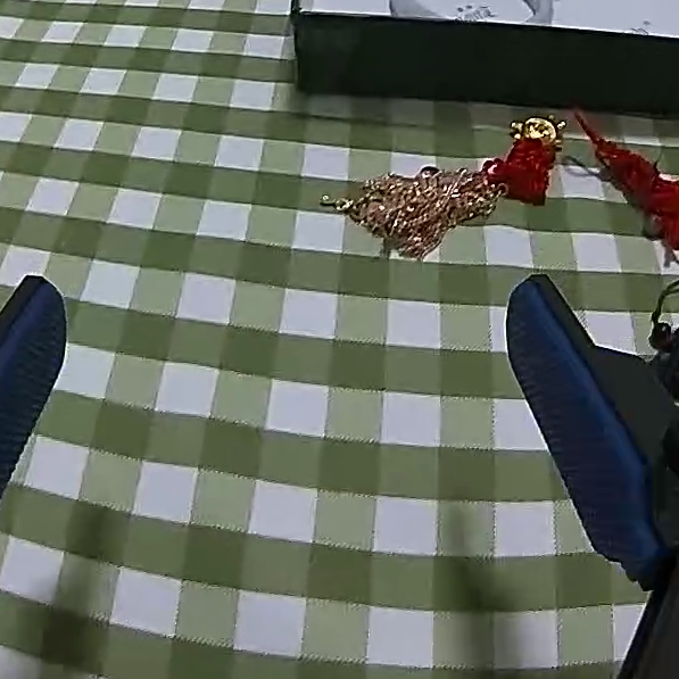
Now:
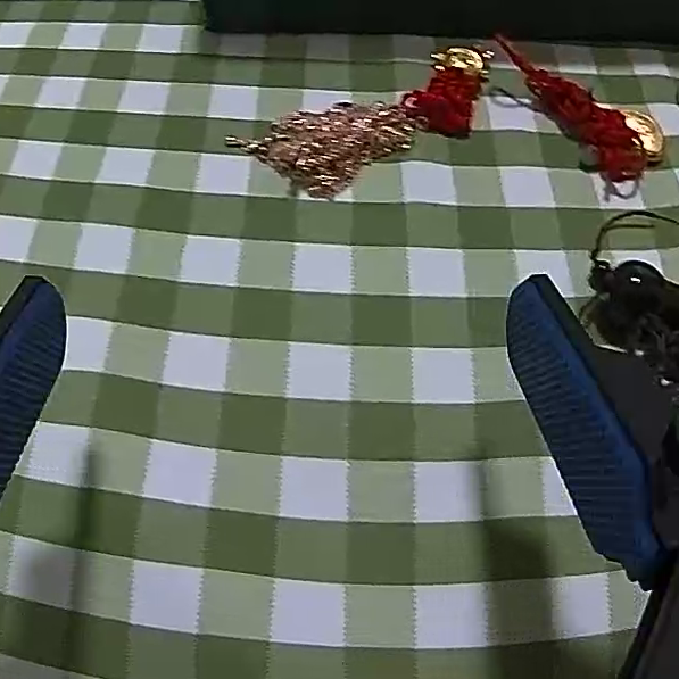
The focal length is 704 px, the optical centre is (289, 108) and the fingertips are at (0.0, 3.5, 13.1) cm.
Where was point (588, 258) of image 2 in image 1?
[650, 320]
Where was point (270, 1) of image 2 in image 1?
[357, 65]
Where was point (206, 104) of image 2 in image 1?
[299, 162]
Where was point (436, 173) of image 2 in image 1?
[515, 237]
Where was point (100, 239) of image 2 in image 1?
[202, 289]
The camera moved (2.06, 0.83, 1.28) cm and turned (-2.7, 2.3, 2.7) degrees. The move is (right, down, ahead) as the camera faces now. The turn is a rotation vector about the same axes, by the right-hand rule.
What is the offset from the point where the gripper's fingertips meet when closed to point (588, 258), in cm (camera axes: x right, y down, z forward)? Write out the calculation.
Same point in image 1: (650, 320)
Lens distortion: too large to triangulate
Depth ≈ 17.4 cm
Right of the camera ≈ 8.0 cm
Down from the camera ≈ 4.0 cm
Offset = (right, down, depth) - fingertips = (8.0, 4.0, 17.4) - (0.0, 3.5, 13.1) = (8.0, 0.5, 4.3) cm
Would the fingertips close on that exact spot? no
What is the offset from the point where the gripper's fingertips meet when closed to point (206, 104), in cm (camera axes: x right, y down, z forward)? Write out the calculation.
Same point in image 1: (299, 162)
Lens distortion: small
Without the rotation = (299, 162) rotated by (2.7, -2.3, -2.7) degrees = (272, 129)
Shift in x = 272 - 206 = 66 px
Pixels from centre = 272 - 289 = -17 px
Depth = (focal length * move right - pixels from centre * move ahead) / shift = (704 * 2.06 - (-17) * 1.28) / 66 = (1450.24 - (-21.76)) / 66 = 1472 / 66 = 22.3 cm
Right of the camera = (x - centre x) * depth / focal length = (206 - 289) * 22.3 / 704 = -2.6 cm
Down from the camera = (y - centre y) * depth / focal length = (104 - 108) * 22.3 / 704 = -0.1 cm
Offset = (right, down, depth) - fingertips = (-2.6, -0.1, 22.3) - (0.0, 3.5, 13.1) = (-2.6, -3.6, 9.2) cm
Would the fingertips close on that exact spot? no
